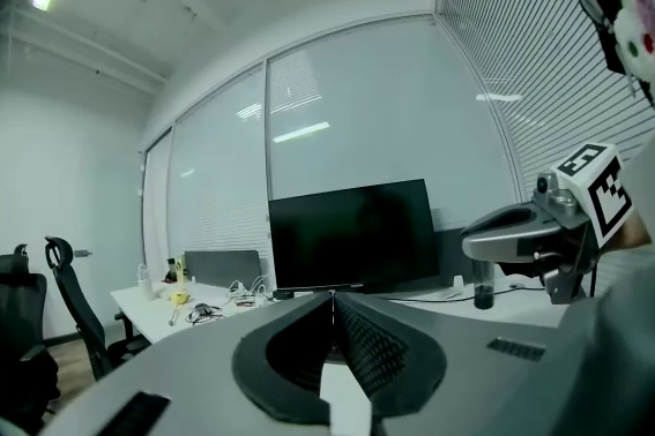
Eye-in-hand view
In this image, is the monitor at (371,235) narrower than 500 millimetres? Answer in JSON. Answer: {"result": true}
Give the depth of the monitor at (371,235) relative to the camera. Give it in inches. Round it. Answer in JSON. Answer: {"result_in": 24}
